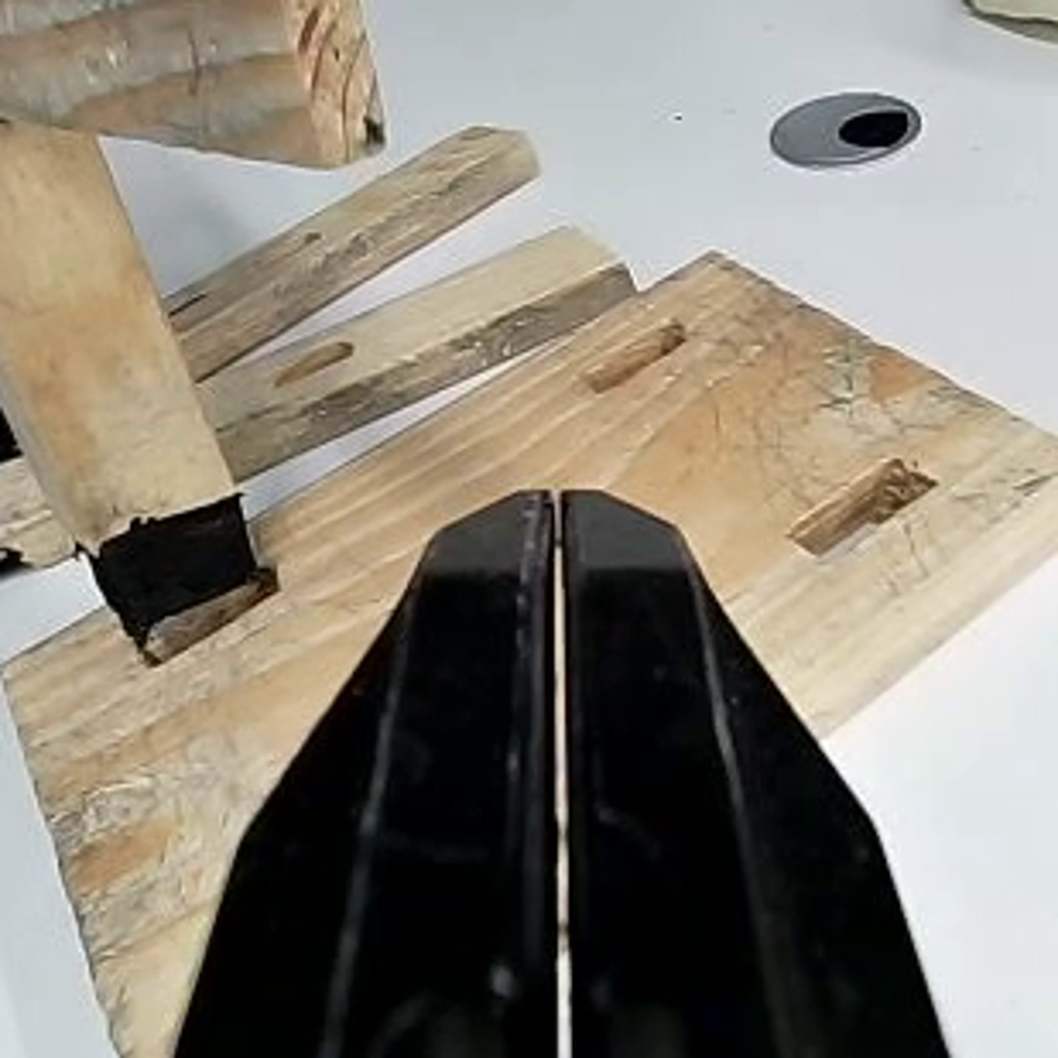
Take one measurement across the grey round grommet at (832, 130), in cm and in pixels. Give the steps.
Physical size ≈ 5.9 cm
Endpoints: (772, 130), (919, 130)
Size in the image = 919 − 772 = 147 px
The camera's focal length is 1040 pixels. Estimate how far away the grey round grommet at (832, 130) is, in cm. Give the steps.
Depth = focal length × physical size / size in the image = 1040 × 5.9 / 147 = 41.7 cm
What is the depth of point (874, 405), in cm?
27.6
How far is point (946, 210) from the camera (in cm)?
37.7
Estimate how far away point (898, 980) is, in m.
0.06
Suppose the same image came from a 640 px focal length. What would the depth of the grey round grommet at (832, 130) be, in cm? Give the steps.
Depth = focal length × physical size / size in the image = 640 × 5.9 / 147 = 25.7 cm
